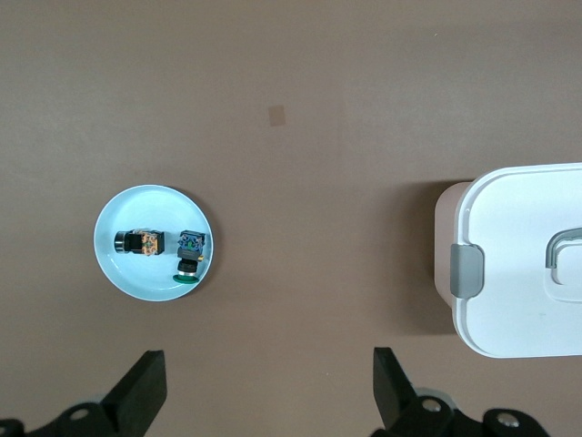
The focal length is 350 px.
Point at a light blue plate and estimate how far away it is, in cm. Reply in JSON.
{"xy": [146, 207], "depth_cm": 54.9}
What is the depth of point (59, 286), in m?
0.569
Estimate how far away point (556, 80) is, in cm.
53.2
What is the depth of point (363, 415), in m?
0.607
